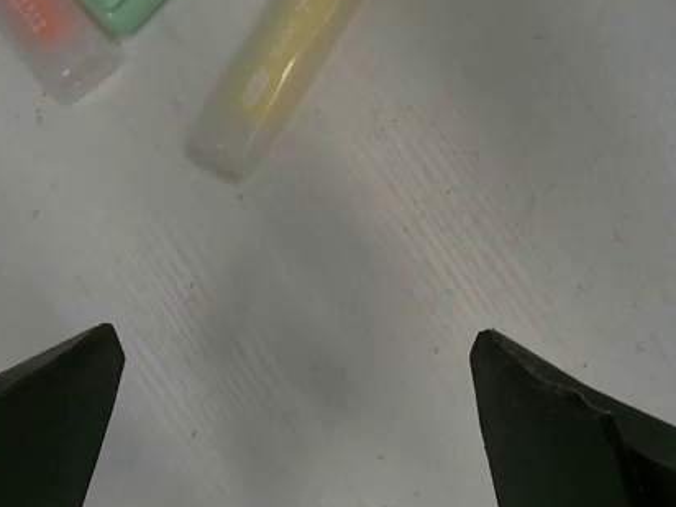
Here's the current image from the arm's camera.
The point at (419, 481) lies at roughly 23.2 centimeters from the camera.
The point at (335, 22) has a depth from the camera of 21.2 centimeters.
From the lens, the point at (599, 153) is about 22.4 centimeters away.
